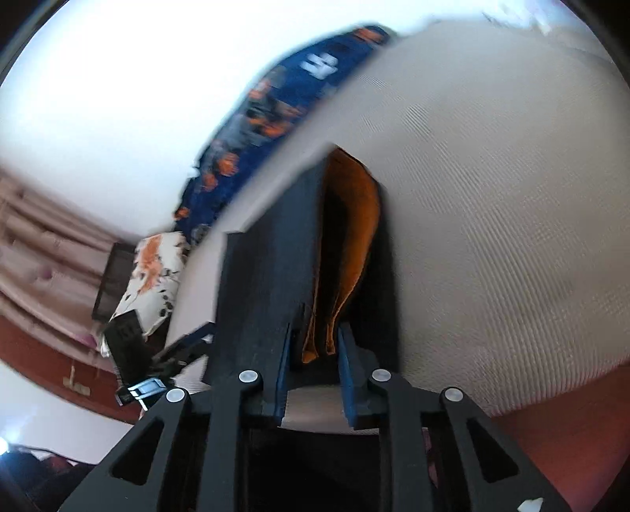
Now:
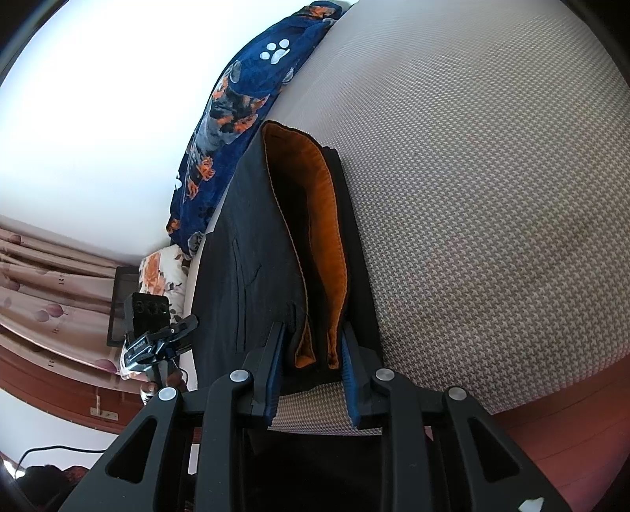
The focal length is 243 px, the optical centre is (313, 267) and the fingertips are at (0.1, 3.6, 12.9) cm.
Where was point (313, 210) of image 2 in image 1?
[354, 231]
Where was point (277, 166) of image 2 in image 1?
[330, 186]
